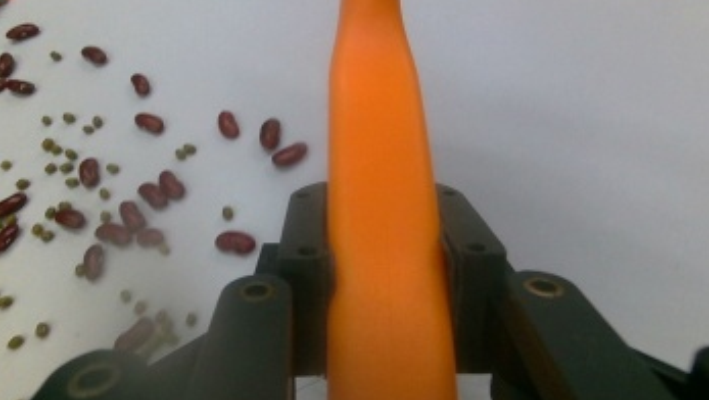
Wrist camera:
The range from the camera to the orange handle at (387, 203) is 0.09 metres.
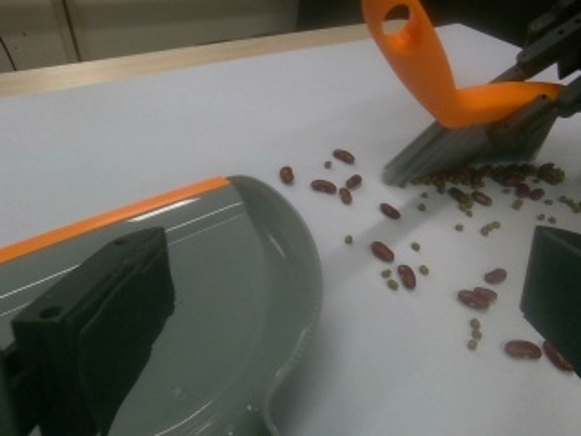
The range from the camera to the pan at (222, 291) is 0.20 metres.
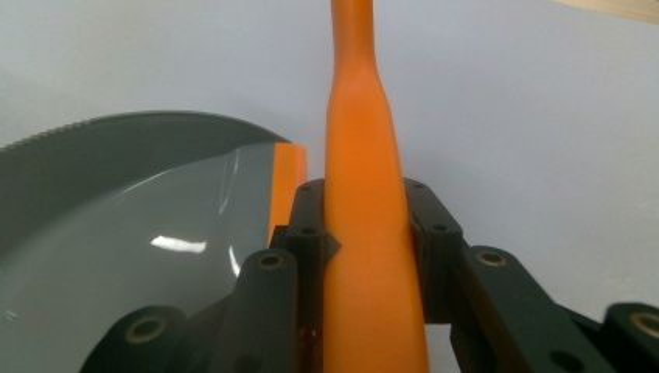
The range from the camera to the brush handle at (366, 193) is 0.09 metres.
